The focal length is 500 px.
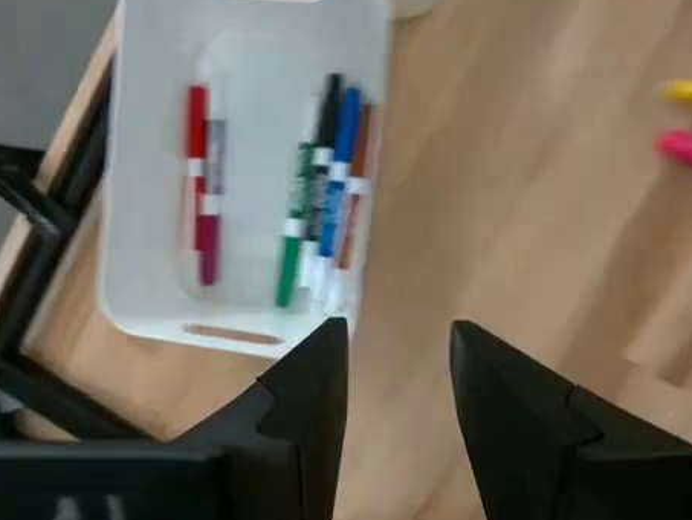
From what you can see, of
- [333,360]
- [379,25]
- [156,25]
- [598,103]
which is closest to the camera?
[333,360]

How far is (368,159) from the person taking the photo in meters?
0.312

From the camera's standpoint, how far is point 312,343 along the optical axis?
0.297 feet

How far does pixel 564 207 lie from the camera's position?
30.4 centimetres

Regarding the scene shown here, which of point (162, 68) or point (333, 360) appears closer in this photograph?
point (333, 360)

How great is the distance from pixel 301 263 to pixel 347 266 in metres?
0.030

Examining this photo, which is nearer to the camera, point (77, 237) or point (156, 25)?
point (156, 25)

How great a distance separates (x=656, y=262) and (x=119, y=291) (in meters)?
0.317

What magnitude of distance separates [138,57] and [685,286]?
345 millimetres

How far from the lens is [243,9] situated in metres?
0.302

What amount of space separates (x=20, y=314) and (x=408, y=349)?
0.270 m

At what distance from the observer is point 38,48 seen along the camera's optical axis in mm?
1221

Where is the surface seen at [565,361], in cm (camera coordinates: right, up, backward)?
(14.1, -6.5, -31.1)

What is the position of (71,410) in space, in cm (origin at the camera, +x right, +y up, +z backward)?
(-18.9, -10.4, -34.5)

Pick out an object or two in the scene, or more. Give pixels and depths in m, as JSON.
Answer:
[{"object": "markers", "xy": [316, 196], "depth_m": 0.316}]

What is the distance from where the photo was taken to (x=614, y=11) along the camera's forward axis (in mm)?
291

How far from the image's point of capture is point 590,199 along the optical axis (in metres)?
0.301

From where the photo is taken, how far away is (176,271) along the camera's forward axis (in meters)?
0.337
